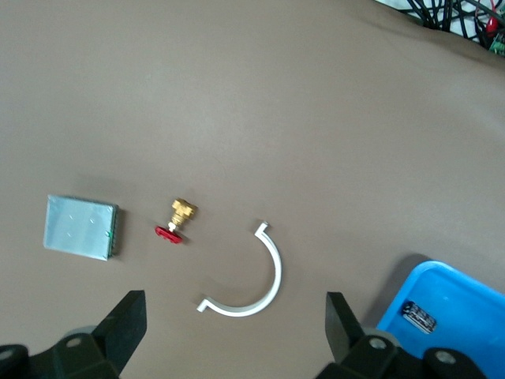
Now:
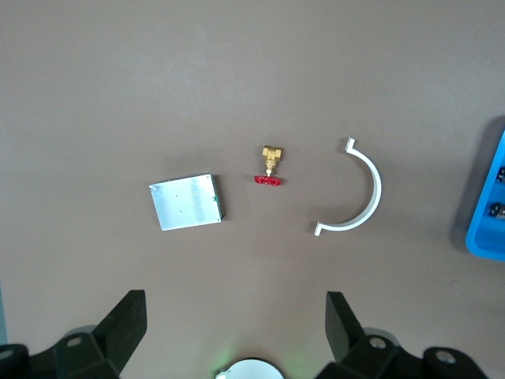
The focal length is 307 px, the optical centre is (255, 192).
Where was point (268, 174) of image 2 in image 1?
[171, 229]
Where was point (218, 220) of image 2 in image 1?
[103, 257]
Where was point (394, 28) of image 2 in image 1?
[338, 133]
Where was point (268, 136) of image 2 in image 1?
[187, 190]
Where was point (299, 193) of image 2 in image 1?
[198, 260]
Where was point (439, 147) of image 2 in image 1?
[349, 264]
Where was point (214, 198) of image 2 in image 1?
[108, 233]
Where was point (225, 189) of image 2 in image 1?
[127, 228]
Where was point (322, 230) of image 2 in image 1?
[207, 307]
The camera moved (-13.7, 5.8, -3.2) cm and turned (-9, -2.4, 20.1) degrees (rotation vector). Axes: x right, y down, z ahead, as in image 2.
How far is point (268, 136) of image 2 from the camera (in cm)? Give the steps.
In image 1: (187, 190)
Lens distortion: small
Corrected for the turn = (187, 190) rotated by (9, 2.4, -20.1) degrees = (195, 164)
Disparity in x = 195 − 268 = -73 px
Pixels from centre = 195 − 255 = -60 px
Depth = (focal length × move right − pixels from centre × move ahead) / disparity = (307 × (-13.7) − (-60) × (-3.2)) / (-73) = (-4205.9 − 192) / (-73) = -4397.9 / (-73) = 60.2 cm
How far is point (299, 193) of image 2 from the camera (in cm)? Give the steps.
In image 1: (198, 260)
Lens distortion: small
Corrected for the turn = (198, 260) rotated by (9, 2.4, -20.1) degrees = (230, 224)
Disparity in x = 230 − 299 = -69 px
Pixels from centre = 230 − 255 = -25 px
Depth = (focal length × move right − pixels from centre × move ahead) / disparity = (307 × (-13.7) − (-25) × (-3.2)) / (-69) = (-4205.9 − 80) / (-69) = -4285.9 / (-69) = 62.1 cm
